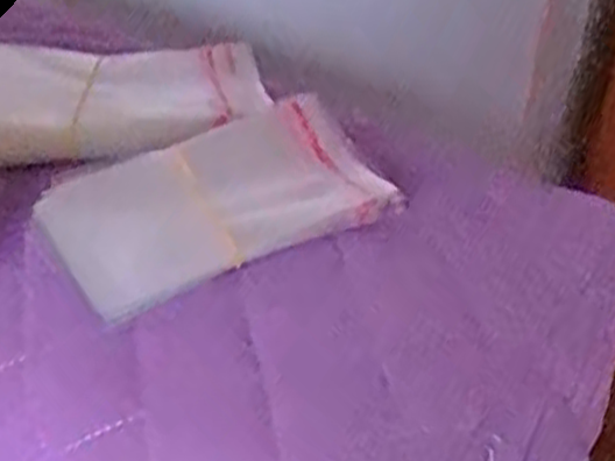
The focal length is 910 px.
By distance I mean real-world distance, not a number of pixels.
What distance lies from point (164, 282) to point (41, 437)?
0.054 m

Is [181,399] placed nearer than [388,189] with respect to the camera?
Yes

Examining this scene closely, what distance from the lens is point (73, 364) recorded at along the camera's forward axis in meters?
0.256

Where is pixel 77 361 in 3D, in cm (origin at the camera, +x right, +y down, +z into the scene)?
(-6.4, 3.7, 25.6)

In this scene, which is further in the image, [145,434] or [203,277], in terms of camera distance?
[203,277]

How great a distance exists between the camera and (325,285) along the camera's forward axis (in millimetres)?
271

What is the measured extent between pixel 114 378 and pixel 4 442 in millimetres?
39

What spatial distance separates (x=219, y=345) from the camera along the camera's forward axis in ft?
0.840

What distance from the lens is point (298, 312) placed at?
0.264m

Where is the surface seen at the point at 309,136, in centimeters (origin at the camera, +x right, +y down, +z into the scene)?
(0.1, -3.3, 32.1)

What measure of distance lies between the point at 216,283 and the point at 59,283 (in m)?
0.047

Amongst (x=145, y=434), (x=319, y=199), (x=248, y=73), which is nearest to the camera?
(x=145, y=434)

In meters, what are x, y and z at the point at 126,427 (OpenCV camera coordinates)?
(-0.047, 0.051, 0.239)

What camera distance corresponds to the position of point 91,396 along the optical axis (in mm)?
248

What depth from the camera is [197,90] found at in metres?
0.349

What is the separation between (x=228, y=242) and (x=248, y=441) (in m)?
0.072

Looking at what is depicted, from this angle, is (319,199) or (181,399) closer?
(181,399)

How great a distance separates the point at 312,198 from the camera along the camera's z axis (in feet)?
0.982

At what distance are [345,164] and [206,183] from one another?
4.8cm

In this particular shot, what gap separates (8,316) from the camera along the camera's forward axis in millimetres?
274

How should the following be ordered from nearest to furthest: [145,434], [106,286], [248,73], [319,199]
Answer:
1. [145,434]
2. [106,286]
3. [319,199]
4. [248,73]

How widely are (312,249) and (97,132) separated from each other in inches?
3.81

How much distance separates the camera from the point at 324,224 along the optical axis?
0.953 ft
